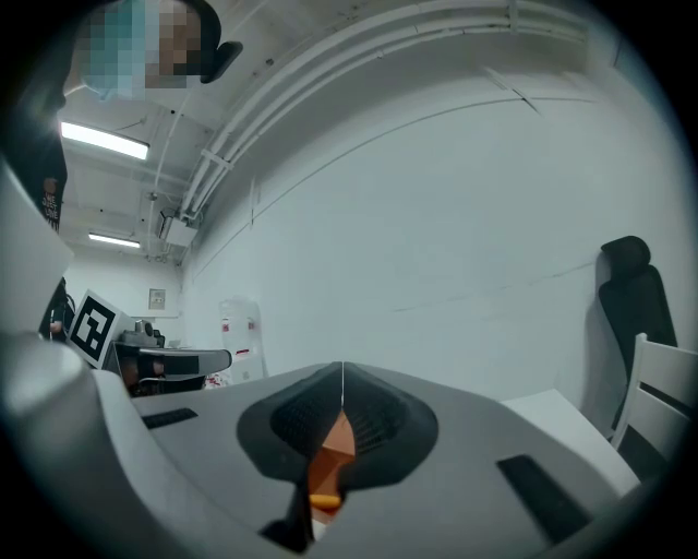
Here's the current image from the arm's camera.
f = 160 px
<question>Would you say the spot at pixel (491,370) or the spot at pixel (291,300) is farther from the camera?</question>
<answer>spot at pixel (291,300)</answer>
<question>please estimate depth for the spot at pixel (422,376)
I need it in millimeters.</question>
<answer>615</answer>
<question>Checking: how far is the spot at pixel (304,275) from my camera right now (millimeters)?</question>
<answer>1000</answer>
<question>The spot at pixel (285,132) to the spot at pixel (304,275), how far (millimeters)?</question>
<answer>1825</answer>
